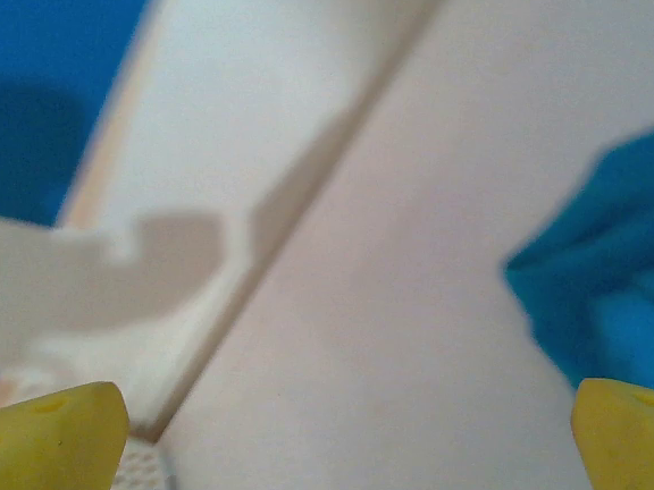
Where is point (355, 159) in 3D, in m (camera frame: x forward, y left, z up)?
(0.279, -0.018, 0.054)

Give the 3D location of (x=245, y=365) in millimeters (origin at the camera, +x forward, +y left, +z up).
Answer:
(316, 57, -85)

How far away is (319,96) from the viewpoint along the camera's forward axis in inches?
11.01

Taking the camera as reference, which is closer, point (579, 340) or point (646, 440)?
point (646, 440)

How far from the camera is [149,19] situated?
0.22 meters

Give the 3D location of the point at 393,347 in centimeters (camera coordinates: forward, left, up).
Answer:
(22.5, -3.4, -5.2)

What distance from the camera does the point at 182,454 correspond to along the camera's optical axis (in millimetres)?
354

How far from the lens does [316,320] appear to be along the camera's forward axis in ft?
0.90

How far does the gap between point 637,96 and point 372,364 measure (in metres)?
0.17

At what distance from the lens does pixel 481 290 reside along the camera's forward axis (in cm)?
19.6

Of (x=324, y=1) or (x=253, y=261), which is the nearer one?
(x=324, y=1)

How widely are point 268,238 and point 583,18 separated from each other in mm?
229

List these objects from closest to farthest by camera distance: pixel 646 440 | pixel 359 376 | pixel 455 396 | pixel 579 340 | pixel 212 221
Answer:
pixel 646 440 < pixel 579 340 < pixel 455 396 < pixel 359 376 < pixel 212 221

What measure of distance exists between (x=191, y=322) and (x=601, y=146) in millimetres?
296

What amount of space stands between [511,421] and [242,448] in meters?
0.19

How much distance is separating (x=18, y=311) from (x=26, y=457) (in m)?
0.27

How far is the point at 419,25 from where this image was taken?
266 millimetres

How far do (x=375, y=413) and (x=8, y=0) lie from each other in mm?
252

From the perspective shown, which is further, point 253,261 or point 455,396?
point 253,261

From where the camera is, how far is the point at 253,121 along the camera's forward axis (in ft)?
0.89

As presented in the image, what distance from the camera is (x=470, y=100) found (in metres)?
0.22

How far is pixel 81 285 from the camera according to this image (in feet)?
0.96

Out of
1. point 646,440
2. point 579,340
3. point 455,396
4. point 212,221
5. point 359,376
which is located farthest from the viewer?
point 212,221
